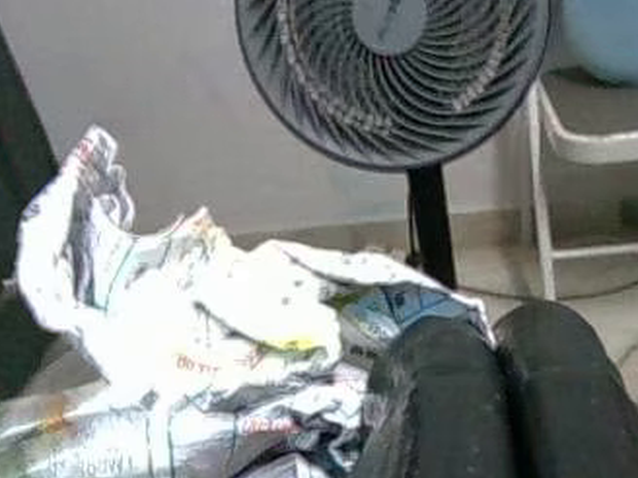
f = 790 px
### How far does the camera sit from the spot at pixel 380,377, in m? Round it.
~0.09 m

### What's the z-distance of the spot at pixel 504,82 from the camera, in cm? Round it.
~64 cm

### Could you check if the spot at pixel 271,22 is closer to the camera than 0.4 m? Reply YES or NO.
NO

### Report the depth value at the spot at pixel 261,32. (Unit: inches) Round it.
~26 in

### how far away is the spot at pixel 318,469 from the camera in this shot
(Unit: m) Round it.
~0.10 m

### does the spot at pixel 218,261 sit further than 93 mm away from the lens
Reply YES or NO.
YES

